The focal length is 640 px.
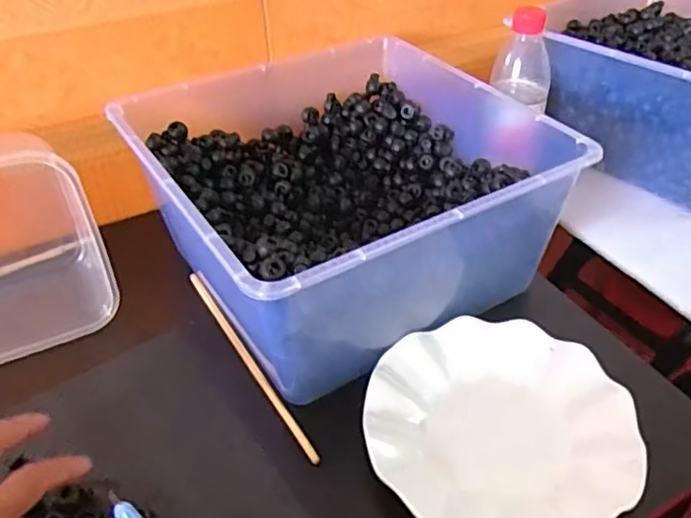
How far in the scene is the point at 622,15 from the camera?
0.807 m

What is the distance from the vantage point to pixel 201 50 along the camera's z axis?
61.9cm

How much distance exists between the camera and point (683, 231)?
60.4 centimetres

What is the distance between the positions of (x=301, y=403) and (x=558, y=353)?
0.656 feet

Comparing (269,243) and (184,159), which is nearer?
(269,243)

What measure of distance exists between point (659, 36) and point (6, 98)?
2.312ft

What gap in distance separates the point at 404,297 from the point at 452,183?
16.7 centimetres

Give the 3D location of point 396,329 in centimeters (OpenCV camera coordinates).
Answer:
(4.0, 5.5, 48.9)

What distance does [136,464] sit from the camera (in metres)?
0.429

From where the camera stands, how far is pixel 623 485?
0.392 metres

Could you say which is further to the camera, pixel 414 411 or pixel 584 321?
pixel 584 321

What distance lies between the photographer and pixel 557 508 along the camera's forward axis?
392 mm

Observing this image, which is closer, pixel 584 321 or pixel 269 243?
pixel 269 243

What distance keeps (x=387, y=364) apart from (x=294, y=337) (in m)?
0.095

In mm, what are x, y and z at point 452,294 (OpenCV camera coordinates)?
(86, 28, 505)

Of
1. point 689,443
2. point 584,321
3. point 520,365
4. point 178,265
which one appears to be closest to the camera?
point 689,443

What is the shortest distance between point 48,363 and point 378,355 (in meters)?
0.261

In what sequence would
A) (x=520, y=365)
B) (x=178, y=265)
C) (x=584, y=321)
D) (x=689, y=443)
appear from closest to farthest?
(x=689, y=443), (x=520, y=365), (x=584, y=321), (x=178, y=265)

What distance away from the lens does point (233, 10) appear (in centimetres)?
61.7

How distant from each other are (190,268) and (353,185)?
17.7cm

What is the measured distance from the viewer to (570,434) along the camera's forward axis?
0.434 m

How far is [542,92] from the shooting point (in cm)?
66.6

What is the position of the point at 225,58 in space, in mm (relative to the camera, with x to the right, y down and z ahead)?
(-117, -197, 635)
